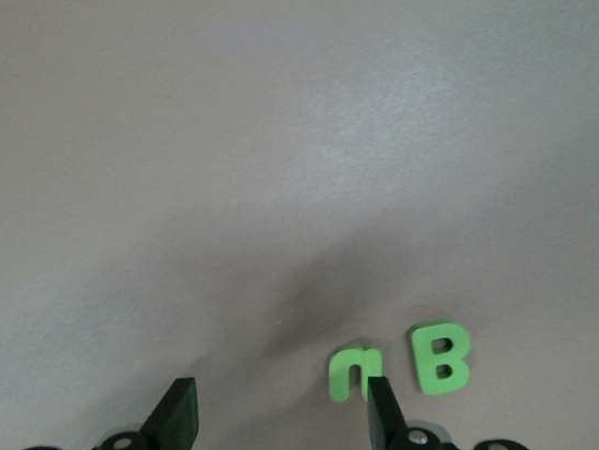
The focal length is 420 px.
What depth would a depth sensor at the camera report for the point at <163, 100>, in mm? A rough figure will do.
189 mm

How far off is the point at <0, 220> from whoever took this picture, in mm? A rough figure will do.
194 mm

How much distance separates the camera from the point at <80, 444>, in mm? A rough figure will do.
196 mm

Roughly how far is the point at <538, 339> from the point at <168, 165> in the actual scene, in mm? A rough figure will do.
185 mm

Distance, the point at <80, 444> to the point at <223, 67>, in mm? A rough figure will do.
187 mm

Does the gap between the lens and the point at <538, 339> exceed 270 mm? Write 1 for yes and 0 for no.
0

